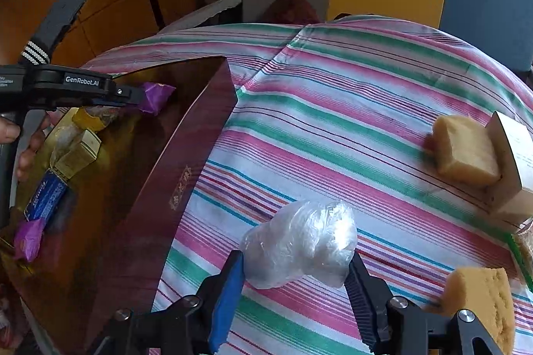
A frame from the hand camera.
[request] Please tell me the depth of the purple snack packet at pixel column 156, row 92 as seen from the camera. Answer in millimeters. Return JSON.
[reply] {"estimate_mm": 222}
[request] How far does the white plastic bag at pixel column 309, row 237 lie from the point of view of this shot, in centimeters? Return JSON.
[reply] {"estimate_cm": 11}
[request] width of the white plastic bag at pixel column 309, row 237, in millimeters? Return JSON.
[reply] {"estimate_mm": 39}
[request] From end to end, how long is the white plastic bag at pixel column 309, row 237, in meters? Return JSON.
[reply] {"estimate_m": 0.06}
